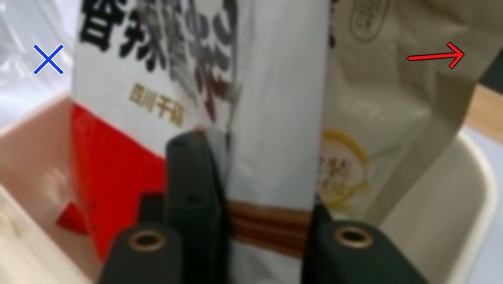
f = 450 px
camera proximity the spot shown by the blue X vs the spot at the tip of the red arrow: The spot at the tip of the red arrow.
